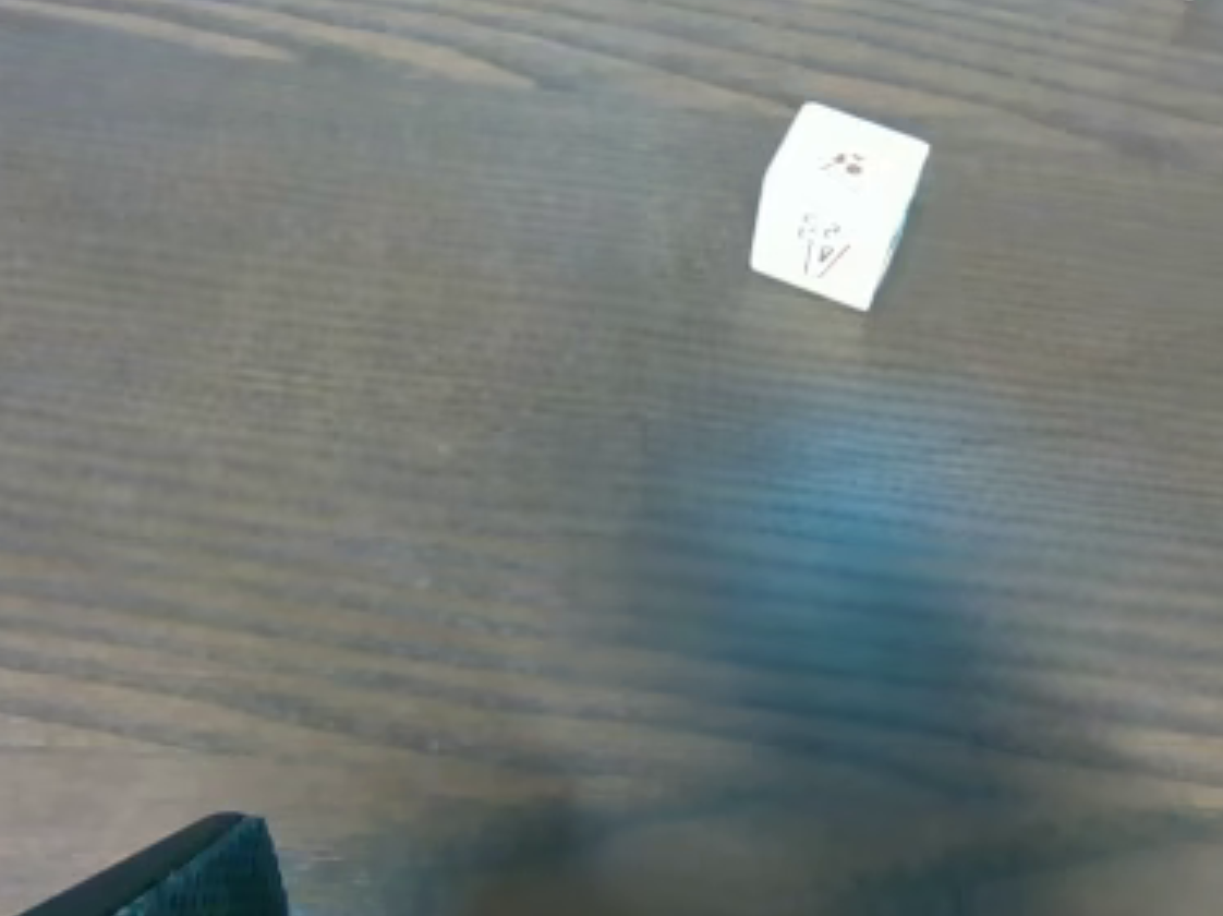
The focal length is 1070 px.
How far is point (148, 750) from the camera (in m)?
0.18
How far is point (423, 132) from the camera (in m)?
0.26
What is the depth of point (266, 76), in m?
0.27
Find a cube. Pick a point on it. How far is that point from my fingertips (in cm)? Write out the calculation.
Where the fingertips would meet: pixel (751, 875), depth ≈ 9.5 cm
Cube: pixel (851, 165), depth ≈ 23.2 cm
Ahead = object depth − fingertip depth = 23.2 − 9.5 = 13.7 cm
Right of the fingertips ≈ 2.1 cm
Down from the fingertips ≈ -10.6 cm
Straight-line distance = √(ahead² + right² + down²) = √(13.7² + 2.1² + (-10.6)²) = 17.4 cm
